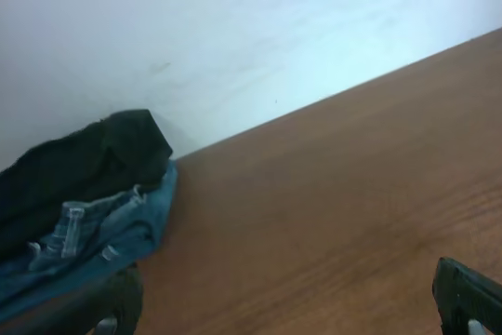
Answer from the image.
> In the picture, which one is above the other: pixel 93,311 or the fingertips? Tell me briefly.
In the picture, the fingertips are above pixel 93,311.
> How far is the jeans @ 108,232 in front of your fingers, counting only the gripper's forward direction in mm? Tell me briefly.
237 millimetres or so.
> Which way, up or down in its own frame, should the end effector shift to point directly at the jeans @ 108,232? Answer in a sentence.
The gripper should go down.
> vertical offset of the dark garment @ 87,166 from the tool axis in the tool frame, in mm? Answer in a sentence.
Go 108 millimetres down.
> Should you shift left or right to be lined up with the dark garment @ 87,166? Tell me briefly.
Easy: left.
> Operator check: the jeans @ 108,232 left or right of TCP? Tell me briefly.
From what I can see, left.
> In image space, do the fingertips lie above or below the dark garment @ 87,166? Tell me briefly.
In the picture, the fingertips are below the dark garment @ 87,166.
